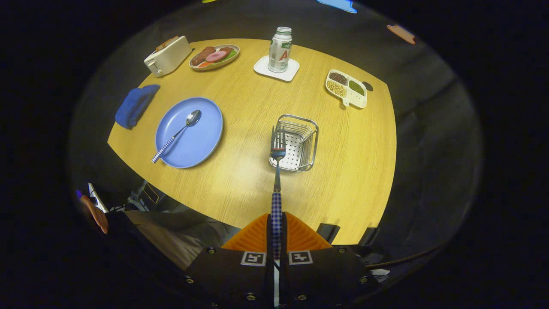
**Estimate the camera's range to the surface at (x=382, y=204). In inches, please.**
12.7

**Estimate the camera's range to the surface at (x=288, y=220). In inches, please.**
4.8

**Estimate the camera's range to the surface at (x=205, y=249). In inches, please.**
2.5

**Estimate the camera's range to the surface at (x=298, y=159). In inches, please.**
12.6

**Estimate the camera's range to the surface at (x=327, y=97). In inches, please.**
14.3

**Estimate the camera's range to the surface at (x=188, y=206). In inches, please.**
11.1

